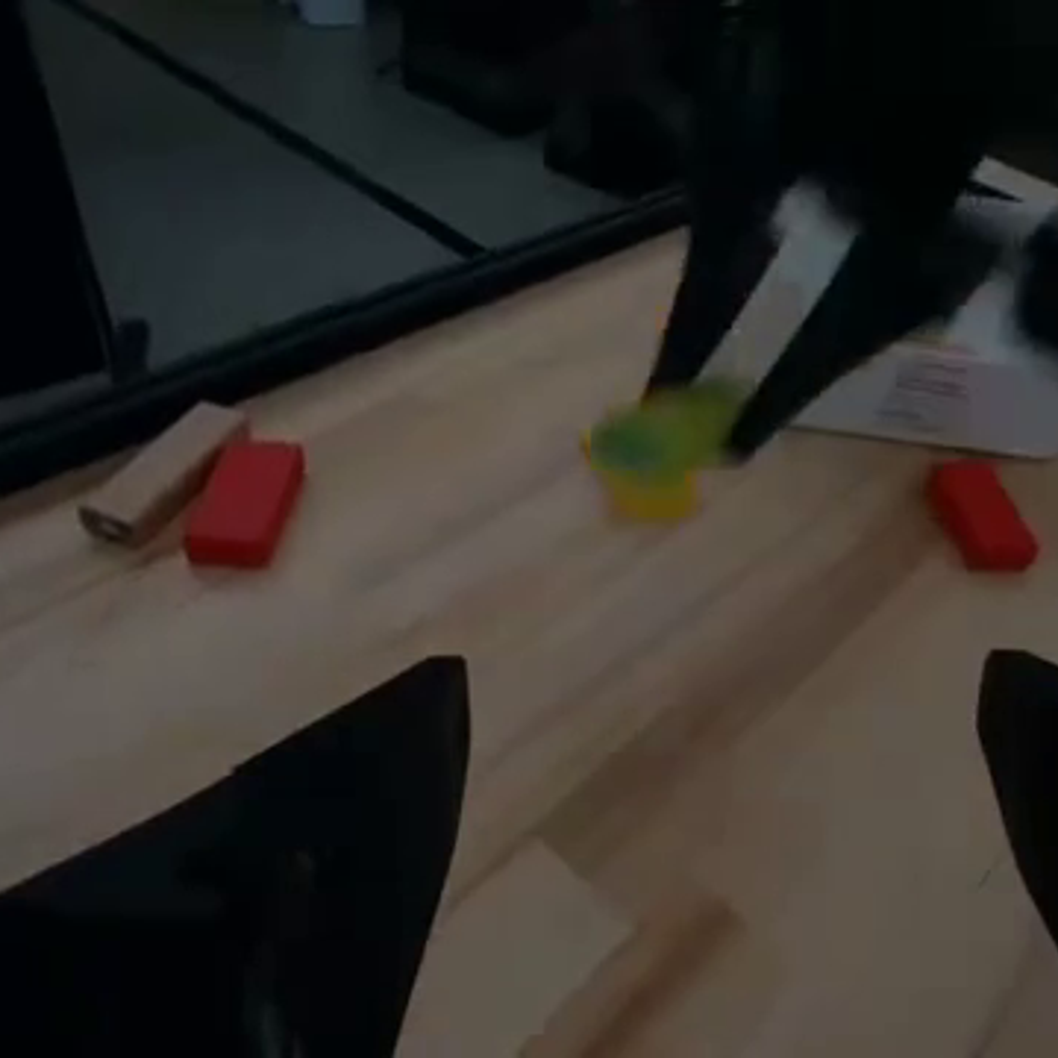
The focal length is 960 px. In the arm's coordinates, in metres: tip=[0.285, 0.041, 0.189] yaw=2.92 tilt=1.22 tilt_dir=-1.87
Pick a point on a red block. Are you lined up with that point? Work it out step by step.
Red block: at (242, 509)
Going straight down, the gripper lands: below the image
Error right in the image ≈ -0.133 m
Error up in the image ≈ 0.217 m
Image right, in the arm's axes = (cos(yaw), sin(yaw)) = (cos(2.92), sin(2.92)) = (-0.976, 0.220)
Image up, in the arm's axes = (-sin(yaw), cos(yaw)) = (-0.220, -0.976)
Move = error right · image right + error up · image up = -0.133 · (-0.976, 0.220) + 0.217 · (-0.220, -0.976) = (0.082, -0.241) m
Target = tip + move = (0.285, 0.041) + (0.082, -0.241) = (0.367, -0.200) m
Distance to move = √(0.082² + (-0.241)²) = 0.255 m
Lined up (within 0.02 m)? 0.255 ≥ 0.02, so no
